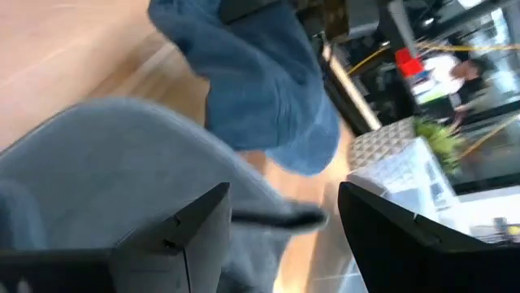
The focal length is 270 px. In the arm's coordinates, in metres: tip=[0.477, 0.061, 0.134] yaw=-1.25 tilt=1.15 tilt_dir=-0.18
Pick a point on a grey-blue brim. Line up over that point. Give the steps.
Grey-blue brim: pixel (106, 155)
Spot straight below the gripper: (140, 243)
Error right in the image ≈ -0.047 m
Error up in the image ≈ 0.040 m
Image right, in the arm's axes = (cos(yaw), sin(yaw)) = (cos(-1.25), sin(-1.25)) = (0.315, -0.949)
Image up, in the arm's axes = (-sin(yaw), cos(yaw)) = (0.949, 0.315)
Move = error right × image right + error up × image up = -0.047 × (0.315, -0.949) + 0.040 × (0.949, 0.315) = (0.023, 0.057) m
New position = tip + move = (0.477, 0.061) + (0.023, 0.057) = (0.500, 0.118) m
Length of the move = √(0.023² + 0.057²) = 0.061 m
Lined up already (within 0.02 m)? 0.061 ≥ 0.02, so no
